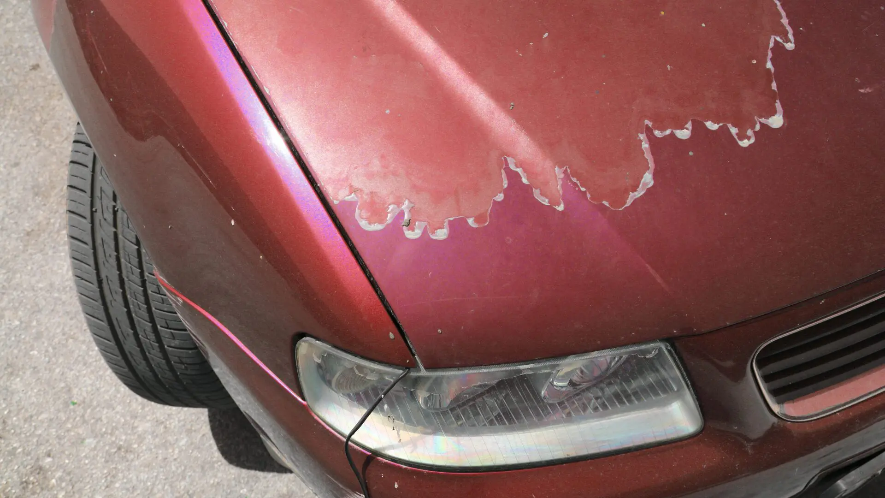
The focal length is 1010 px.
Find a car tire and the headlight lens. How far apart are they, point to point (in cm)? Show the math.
Car tire: pixel (128, 294), depth: about 159.0 cm
Headlight lens: pixel (503, 406), depth: about 123.3 cm
Difference across the image: about 57.9 cm
Depth difference = 159.0 - 123.3 = 35.7 cm
Straight-line distance = sqrt(difference across the image^2 + depth difference^2) = sqrt(57.9^2 + 35.7^2) = 68.0 cm
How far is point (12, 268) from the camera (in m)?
1.967
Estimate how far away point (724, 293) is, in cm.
120.8
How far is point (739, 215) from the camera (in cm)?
121.8
